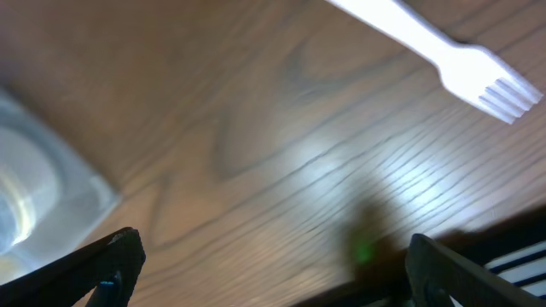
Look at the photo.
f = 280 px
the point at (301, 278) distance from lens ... 27.6 cm.
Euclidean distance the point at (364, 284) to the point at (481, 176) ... 14.2 cm.
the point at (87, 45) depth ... 21.6 cm.
